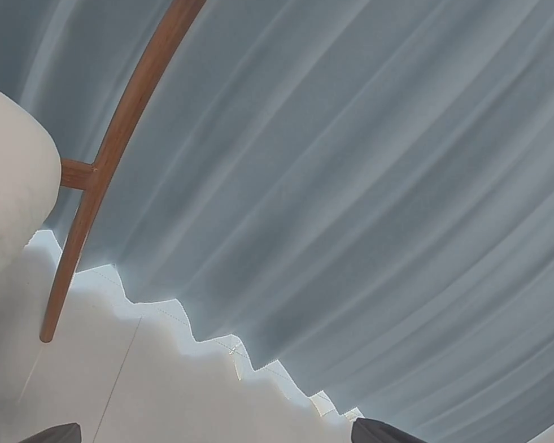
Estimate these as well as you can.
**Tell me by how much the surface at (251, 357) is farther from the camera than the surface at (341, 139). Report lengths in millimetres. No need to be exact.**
Roughly 188mm

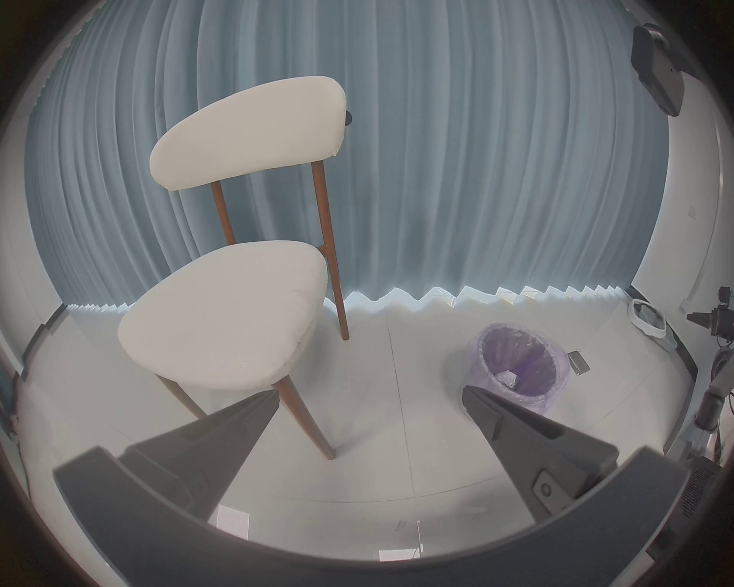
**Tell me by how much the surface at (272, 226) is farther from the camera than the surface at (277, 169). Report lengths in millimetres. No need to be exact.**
Roughly 85mm

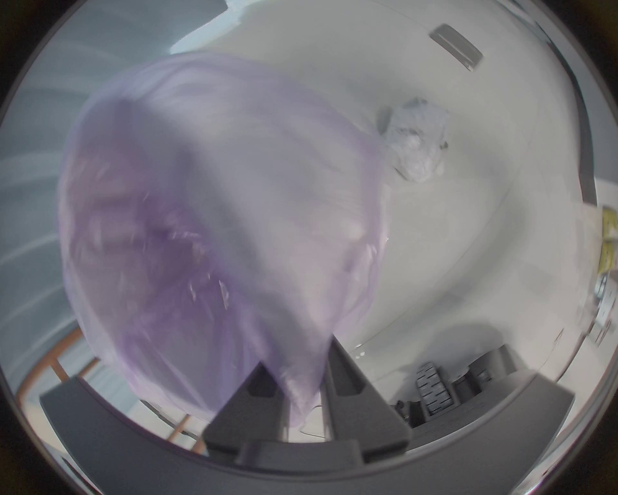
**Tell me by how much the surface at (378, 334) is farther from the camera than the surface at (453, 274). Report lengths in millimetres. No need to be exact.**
Roughly 56mm

